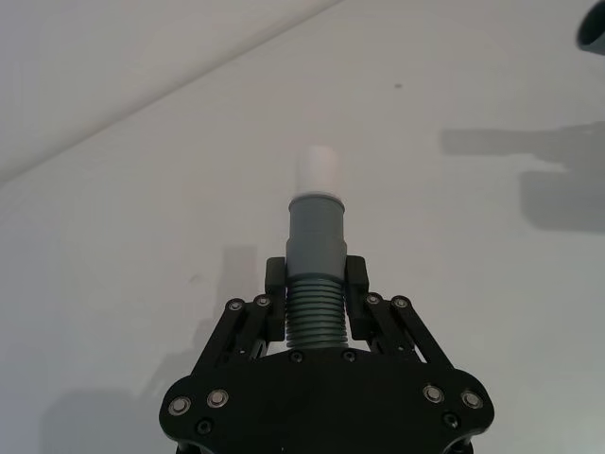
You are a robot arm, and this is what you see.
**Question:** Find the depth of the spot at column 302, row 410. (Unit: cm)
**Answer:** From the viewpoint of this photo, the spot at column 302, row 410 is 10 cm away.

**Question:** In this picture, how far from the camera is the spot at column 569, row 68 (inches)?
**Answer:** From the viewpoint of this photo, the spot at column 569, row 68 is 15 in away.

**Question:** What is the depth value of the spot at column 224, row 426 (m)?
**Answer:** The z-distance from the camera to the spot at column 224, row 426 is 0.09 m.

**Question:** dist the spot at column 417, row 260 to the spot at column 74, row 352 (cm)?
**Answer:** The direct distance between the spot at column 417, row 260 and the spot at column 74, row 352 works out to 25 cm.

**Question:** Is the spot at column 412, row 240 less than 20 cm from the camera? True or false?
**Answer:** false

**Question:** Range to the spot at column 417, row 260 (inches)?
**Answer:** The spot at column 417, row 260 sits 11 in from the camera.

